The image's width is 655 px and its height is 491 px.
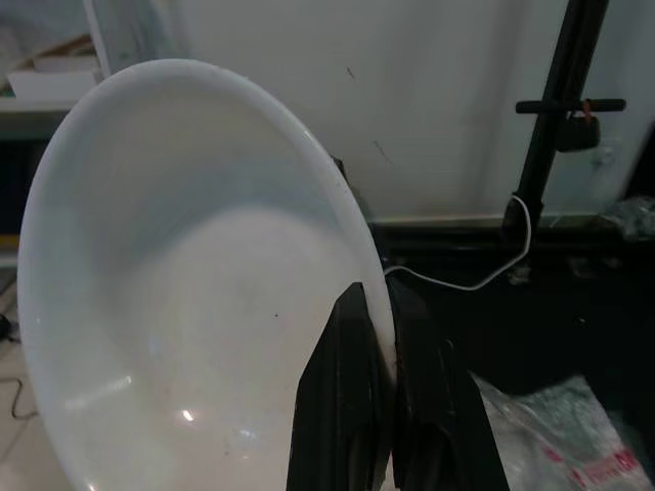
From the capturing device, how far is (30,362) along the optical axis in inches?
5.49

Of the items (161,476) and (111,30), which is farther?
(111,30)

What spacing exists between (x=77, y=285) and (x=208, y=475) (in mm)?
79

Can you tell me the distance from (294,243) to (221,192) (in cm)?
3.1

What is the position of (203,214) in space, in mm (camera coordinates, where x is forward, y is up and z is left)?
(140, 8, 43)

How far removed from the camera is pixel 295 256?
12.2 centimetres

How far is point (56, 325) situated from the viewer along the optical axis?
0.471ft

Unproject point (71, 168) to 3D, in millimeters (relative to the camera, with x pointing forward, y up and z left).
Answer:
(128, 22, 80)

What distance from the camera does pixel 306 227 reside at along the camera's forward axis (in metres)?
0.12

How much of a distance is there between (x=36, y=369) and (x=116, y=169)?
0.243ft

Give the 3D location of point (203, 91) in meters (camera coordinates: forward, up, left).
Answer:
(0.101, 0.036, 0.031)

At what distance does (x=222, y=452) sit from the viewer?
0.13 meters

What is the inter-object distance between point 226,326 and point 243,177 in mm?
51

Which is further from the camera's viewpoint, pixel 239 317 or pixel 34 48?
pixel 34 48

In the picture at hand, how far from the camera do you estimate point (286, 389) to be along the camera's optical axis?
0.419 ft

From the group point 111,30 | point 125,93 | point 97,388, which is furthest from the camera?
point 111,30

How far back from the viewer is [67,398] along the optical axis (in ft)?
0.46

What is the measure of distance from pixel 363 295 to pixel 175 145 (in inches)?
3.10

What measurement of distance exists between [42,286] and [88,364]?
0.03m

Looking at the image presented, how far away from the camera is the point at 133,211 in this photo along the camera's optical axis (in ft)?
0.47

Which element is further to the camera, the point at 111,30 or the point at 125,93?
the point at 111,30

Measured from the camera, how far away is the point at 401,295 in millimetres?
84

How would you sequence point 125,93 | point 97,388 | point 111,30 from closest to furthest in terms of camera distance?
point 125,93 → point 97,388 → point 111,30
